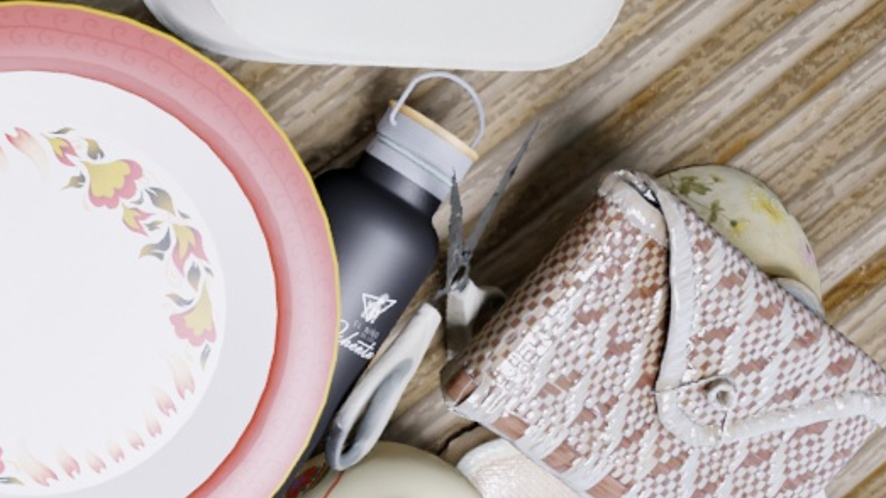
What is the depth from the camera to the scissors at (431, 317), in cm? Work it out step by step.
Edge pixels: (534, 126), (356, 464)
Real size across the view ≈ 15.7 cm
Size in the image = √((534 − 356)² + (464 − 126)²) = 382 px
Focal length ≈ 1550 px
Distance = focal length × real size ÷ size in the image = 1550 × 15.7 ÷ 382 = 63.7 cm
